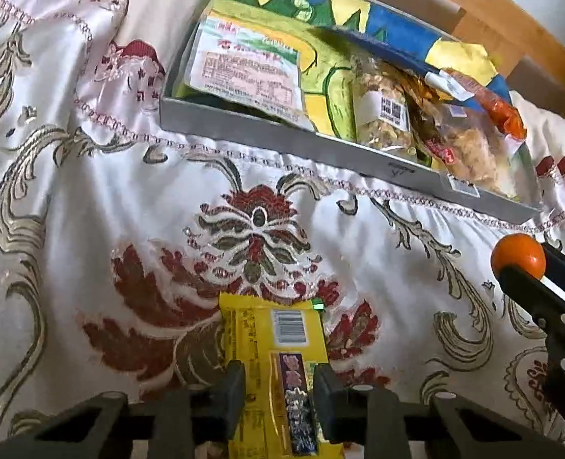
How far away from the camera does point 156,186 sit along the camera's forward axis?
21.6 cm

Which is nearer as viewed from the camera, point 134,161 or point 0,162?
point 0,162

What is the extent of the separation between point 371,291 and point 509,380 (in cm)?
11.6

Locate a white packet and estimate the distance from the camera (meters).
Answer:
(247, 68), 0.281 meters

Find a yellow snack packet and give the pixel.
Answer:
[278, 371]

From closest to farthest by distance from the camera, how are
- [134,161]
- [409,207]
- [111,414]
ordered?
[111,414], [134,161], [409,207]

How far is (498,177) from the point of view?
0.303 metres

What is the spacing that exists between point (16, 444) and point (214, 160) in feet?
0.690

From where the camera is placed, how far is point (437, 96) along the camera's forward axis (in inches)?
13.80

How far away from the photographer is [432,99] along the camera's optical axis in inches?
13.21

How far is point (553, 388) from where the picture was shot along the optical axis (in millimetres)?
118

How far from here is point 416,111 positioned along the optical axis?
320 mm

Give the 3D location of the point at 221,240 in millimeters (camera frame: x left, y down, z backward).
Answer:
(34, 6, -209)

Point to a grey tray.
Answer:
[278, 129]

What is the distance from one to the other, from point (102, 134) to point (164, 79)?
70 millimetres

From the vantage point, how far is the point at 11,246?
14.5 cm

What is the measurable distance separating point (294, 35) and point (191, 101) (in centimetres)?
17.1

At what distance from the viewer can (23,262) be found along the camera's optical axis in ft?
0.460

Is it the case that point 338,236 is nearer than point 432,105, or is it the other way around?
point 338,236

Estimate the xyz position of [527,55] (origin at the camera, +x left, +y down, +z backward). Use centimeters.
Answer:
(-34.9, -26.7, -42.0)

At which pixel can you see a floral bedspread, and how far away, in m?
(23, 233), 0.150 m
